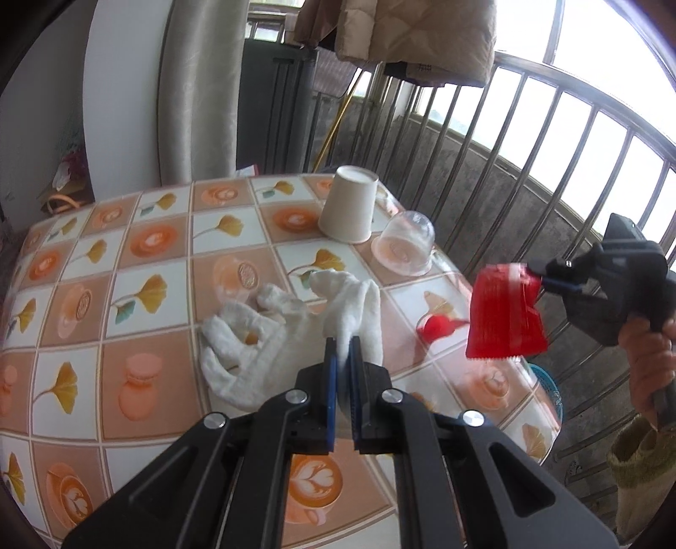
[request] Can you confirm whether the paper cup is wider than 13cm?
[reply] No.
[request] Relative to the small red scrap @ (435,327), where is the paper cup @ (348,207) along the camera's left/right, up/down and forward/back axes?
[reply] Left by 8.2cm / up by 13.2cm / forward by 6.2cm.
